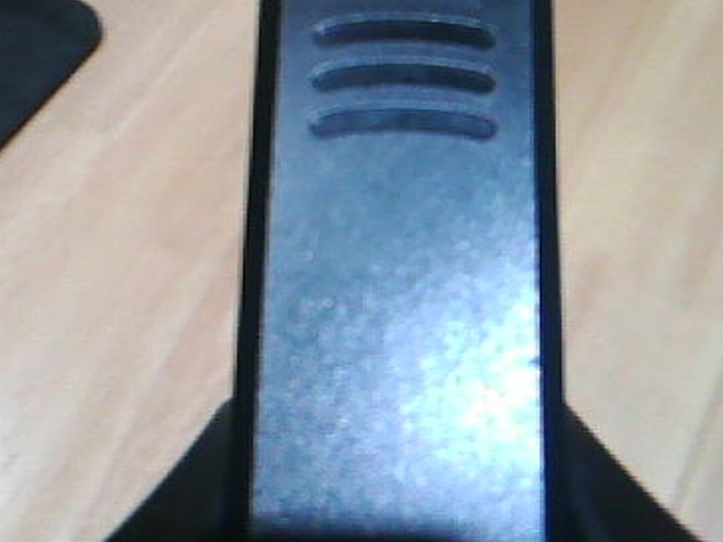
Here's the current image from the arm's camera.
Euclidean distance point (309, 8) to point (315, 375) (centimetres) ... 3.9
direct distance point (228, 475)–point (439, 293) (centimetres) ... 2.5
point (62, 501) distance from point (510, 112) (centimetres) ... 23.8
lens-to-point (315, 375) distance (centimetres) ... 9.0
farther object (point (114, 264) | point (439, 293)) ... point (114, 264)
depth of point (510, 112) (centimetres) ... 9.9
